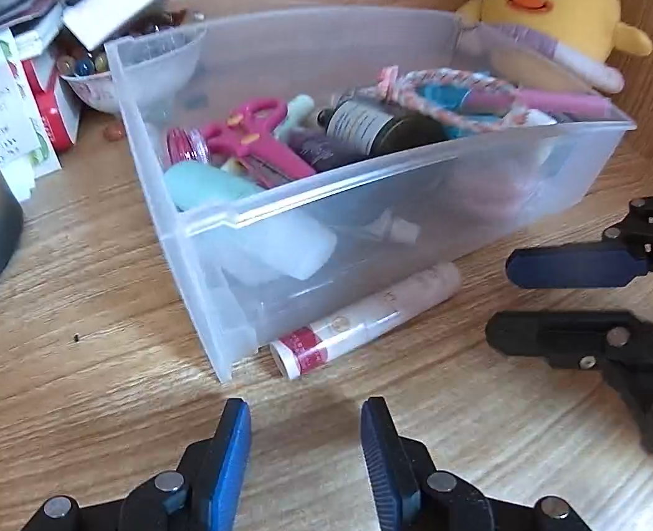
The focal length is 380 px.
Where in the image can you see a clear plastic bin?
(371,222)

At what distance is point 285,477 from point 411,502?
0.057 meters

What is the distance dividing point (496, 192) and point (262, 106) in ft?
0.473

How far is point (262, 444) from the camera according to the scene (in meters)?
0.118

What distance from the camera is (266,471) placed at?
112 millimetres

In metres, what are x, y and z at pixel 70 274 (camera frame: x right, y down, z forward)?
(-0.123, 0.001, 0.155)

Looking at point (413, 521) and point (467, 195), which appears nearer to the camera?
point (413, 521)

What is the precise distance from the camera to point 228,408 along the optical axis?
10.5 cm

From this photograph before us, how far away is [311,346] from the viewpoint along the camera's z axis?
12.7 cm

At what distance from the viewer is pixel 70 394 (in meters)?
0.120

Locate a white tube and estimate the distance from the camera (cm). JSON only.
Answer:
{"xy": [364, 319], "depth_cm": 13.6}

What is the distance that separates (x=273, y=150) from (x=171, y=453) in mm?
120

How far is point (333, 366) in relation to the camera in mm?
138

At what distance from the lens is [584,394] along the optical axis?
136mm

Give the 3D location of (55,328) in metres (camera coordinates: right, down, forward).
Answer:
(-0.119, 0.024, 0.136)

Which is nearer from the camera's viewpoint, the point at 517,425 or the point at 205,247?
the point at 205,247

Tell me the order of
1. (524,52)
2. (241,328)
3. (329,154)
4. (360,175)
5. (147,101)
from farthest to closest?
(524,52) > (147,101) > (329,154) > (241,328) > (360,175)

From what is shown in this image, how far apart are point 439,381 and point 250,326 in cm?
7.4

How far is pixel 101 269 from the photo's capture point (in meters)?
0.158

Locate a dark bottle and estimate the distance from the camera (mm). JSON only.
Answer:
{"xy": [383, 126], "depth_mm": 146}
